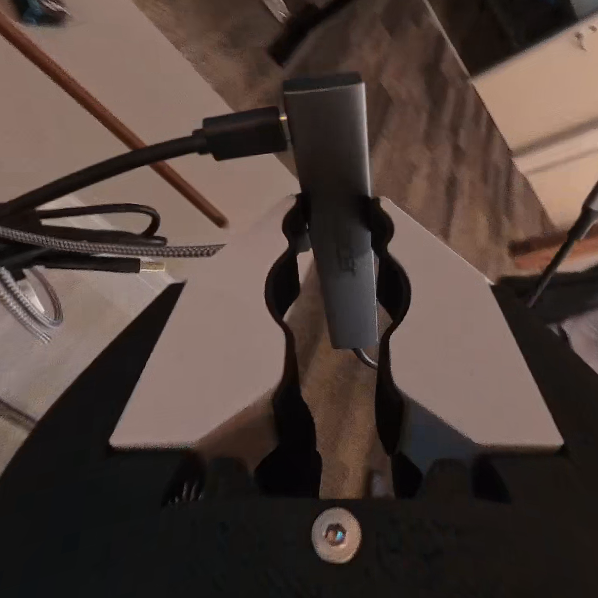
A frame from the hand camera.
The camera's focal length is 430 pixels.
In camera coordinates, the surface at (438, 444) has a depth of 69 millimeters.
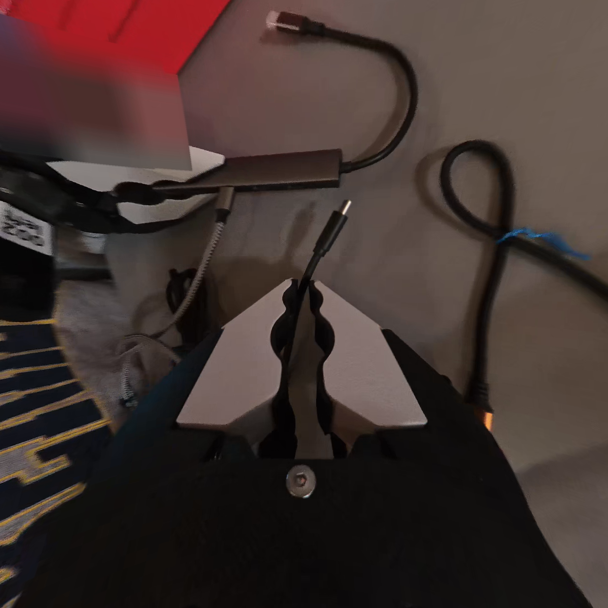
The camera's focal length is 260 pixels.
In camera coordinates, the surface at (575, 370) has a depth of 108 millimeters.
